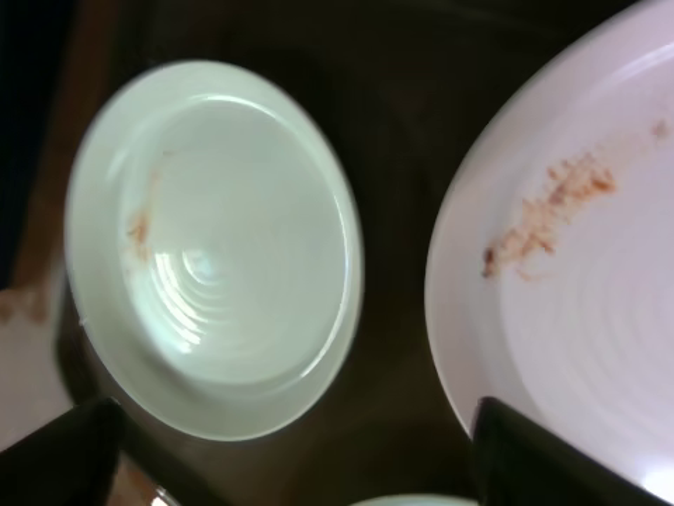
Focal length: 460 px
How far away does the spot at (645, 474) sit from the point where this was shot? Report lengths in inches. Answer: The depth is 6.7 in.
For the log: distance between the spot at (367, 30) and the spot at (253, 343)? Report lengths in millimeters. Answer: I'd say 160 mm.
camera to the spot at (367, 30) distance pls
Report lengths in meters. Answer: Somewhere near 0.197 m.
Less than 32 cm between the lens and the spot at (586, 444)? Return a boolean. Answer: true
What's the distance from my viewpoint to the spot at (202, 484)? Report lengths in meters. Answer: It's 0.267 m away.
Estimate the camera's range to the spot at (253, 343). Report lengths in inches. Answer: Maybe 9.4 in.
